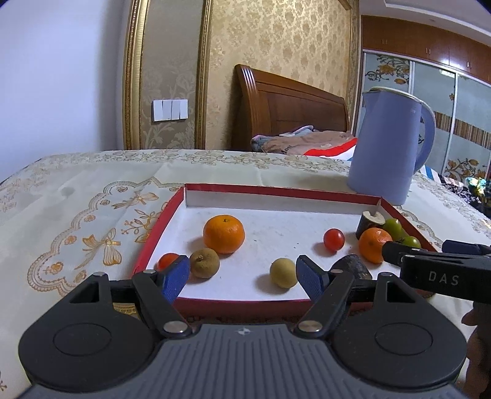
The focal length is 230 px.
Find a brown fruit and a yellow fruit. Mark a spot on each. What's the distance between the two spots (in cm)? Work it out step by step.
Brown fruit: at (204, 262), depth ~ 19.6 cm
Yellow fruit: at (283, 272), depth ~ 19.3 cm
Gap across the image ~ 6.9 cm
Depth gap = 19.6 - 19.3 = 0.3 cm
Straight-line distance = sqrt(gap across the image**2 + depth gap**2) = sqrt(6.9**2 + 0.3**2) = 6.9 cm
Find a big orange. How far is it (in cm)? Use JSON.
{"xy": [224, 234], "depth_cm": 22.5}
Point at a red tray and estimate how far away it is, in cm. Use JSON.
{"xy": [160, 230], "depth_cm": 22.6}
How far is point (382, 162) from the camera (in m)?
0.388
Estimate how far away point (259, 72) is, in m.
1.199
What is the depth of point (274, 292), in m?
0.196
